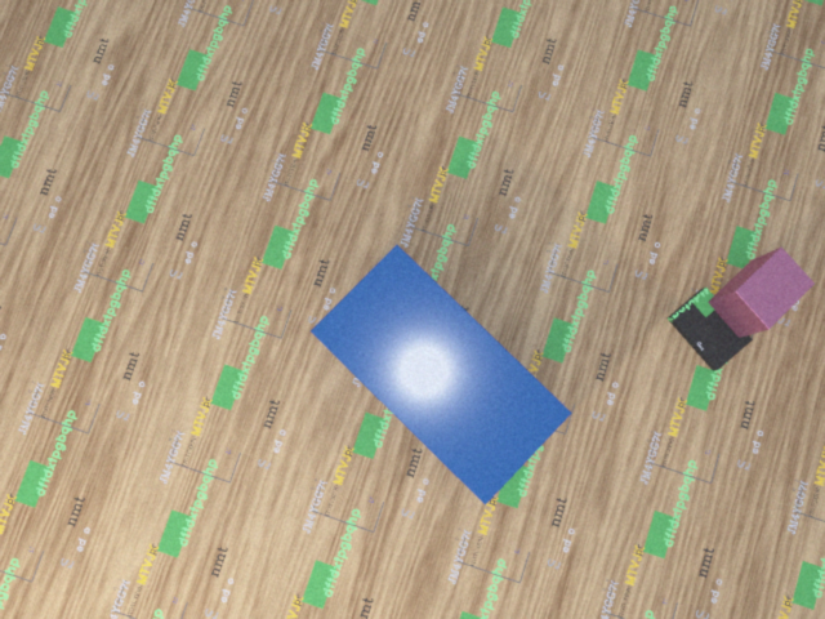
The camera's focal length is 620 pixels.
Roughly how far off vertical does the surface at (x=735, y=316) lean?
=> 11 degrees
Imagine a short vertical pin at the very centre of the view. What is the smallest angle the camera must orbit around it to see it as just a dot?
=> 6 degrees
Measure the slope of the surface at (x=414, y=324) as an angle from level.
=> 0 degrees
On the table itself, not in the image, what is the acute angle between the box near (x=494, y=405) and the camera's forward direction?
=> 45 degrees
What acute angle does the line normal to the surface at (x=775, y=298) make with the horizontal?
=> 79 degrees
